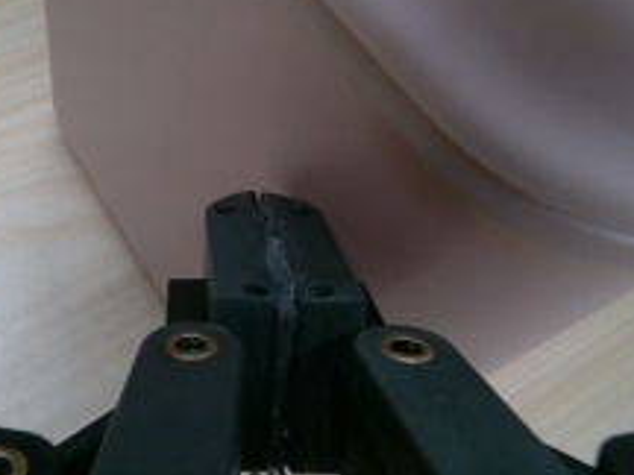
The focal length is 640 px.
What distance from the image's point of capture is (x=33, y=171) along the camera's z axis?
19.7 cm

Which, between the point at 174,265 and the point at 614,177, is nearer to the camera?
the point at 614,177

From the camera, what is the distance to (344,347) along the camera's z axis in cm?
8.2

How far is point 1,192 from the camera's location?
7.45 inches

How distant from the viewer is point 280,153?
10.1 centimetres

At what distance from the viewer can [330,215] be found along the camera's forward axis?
99 mm

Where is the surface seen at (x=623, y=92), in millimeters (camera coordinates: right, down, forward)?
(29, -14, 67)

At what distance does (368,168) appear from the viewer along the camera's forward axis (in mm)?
88

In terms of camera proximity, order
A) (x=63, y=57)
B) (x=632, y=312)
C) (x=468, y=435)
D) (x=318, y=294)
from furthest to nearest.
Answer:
1. (x=632, y=312)
2. (x=63, y=57)
3. (x=318, y=294)
4. (x=468, y=435)

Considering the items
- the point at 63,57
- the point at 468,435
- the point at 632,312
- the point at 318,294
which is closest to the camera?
the point at 468,435

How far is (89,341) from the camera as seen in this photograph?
0.571 feet

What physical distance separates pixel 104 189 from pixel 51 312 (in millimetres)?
41

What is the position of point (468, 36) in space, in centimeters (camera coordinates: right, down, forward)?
(1.5, -2.1, 6.9)

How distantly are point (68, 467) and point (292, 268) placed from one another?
1.50 inches

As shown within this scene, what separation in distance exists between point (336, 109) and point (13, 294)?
130mm

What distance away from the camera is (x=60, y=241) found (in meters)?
0.187

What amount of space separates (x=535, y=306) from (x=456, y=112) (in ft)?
0.109

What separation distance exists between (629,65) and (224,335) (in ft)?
0.165

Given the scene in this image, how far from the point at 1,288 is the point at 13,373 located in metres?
0.026

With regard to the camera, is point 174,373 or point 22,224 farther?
point 22,224

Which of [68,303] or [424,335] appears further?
[68,303]

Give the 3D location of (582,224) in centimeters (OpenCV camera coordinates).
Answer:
(2.8, -0.2, 7.5)

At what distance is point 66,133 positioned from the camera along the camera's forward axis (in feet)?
0.646
